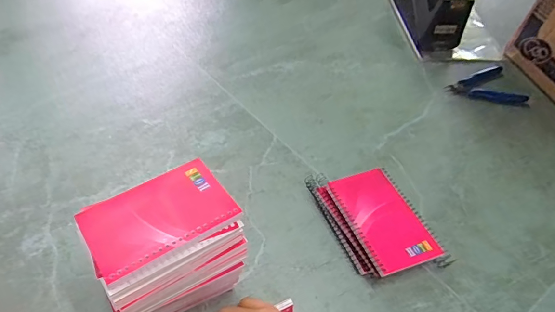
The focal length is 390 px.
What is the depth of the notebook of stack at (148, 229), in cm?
35.1
